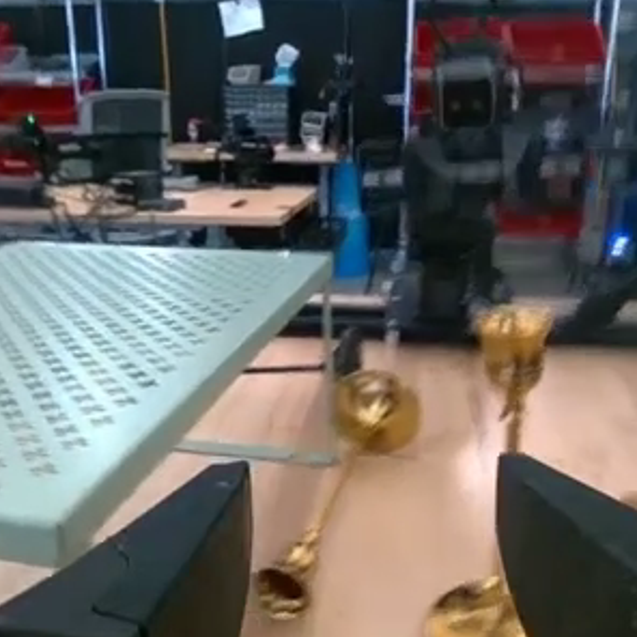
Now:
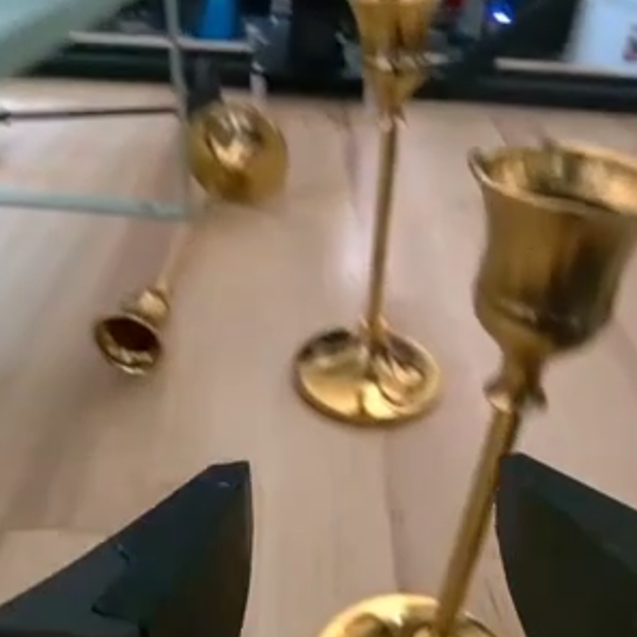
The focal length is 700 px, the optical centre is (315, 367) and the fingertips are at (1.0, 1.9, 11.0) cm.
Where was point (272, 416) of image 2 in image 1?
out of view
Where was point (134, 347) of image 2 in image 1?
[285, 596]
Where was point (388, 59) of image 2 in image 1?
[510, 373]
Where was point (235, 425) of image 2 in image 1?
out of view
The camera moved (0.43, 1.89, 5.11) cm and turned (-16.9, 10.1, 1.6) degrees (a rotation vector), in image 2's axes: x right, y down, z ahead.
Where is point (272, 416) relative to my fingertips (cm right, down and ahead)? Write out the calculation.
Match in image 1: out of view, so can't triangulate
Depth by eye: about 30.1 cm
Right of the camera = (x - centre x) * depth / focal length = (272 - 315) * 30.1 / 700 = -1.8 cm
Down from the camera = (y - centre y) * depth / focal length = (416 - 367) * 30.1 / 700 = 2.1 cm
From the fingertips = (right, down, depth) - fingertips = (-1.8, 2.1, 30.1) - (1.0, 1.9, 11.0) = (-2.8, 0.2, 19.1) cm
Between the fingers? no
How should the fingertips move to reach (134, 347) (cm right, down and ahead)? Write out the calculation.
Match in image 1: (285, 596)
Lens distortion: small
Corrected for the turn = (285, 596) rotated by (16.9, -10.1, -1.6) degrees = (166, 386)
Shift in y = 386 - 347 = 39 px
Pixels from centre = 386 - 367 = 19 px
Depth = (focal length * move down - pixels from centre * move ahead) / shift = (700 * 1.89 - 19 * 5.11) / 39 = (1323 - 97.09) / 39 = 1225.91 / 39 = 31.4 cm
Right of the camera = (x - centre x) * depth / focal length = (134 - 315) * 31.4 / 700 = -8.1 cm
Down from the camera = (y - centre y) * depth / focal length = (347 - 367) * 31.4 / 700 = -0.9 cm
From the fingertips = (right, down, depth) - fingertips = (-8.1, -0.9, 31.4) - (1.0, 1.9, 11.0) = (-9.1, -2.8, 20.4) cm
Between the fingers? no
